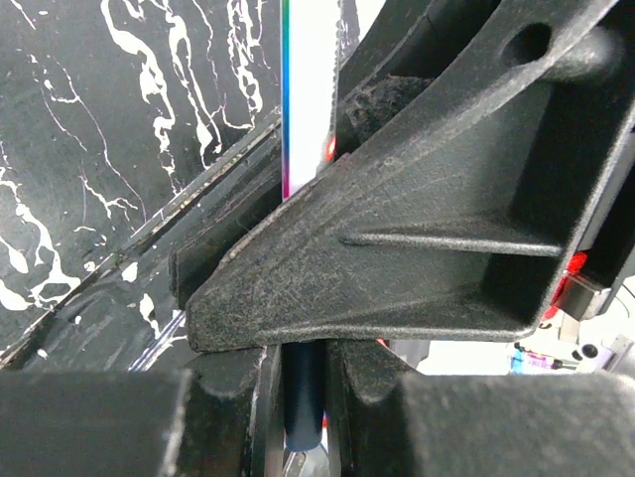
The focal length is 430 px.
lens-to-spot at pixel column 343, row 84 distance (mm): 104
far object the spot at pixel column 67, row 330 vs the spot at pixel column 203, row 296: spot at pixel column 67, row 330
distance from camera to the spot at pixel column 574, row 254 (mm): 102
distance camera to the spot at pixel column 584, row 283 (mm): 102
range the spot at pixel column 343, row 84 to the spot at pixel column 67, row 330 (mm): 238
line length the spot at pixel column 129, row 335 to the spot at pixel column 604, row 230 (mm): 288
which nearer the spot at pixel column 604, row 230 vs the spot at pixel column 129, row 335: spot at pixel column 604, row 230
